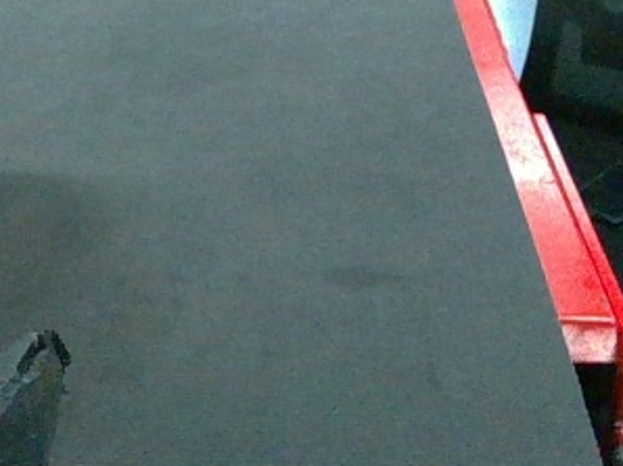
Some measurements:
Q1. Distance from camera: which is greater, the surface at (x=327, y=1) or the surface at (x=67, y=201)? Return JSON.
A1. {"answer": "surface at (x=327, y=1)"}

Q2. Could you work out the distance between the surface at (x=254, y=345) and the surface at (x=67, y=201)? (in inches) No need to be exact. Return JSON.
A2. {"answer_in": 7}

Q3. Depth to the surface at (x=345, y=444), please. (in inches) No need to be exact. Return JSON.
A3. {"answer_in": 14}

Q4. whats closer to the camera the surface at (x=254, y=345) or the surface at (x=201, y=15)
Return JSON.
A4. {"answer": "surface at (x=254, y=345)"}

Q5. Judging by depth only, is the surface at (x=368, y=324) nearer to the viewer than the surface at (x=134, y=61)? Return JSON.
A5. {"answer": true}

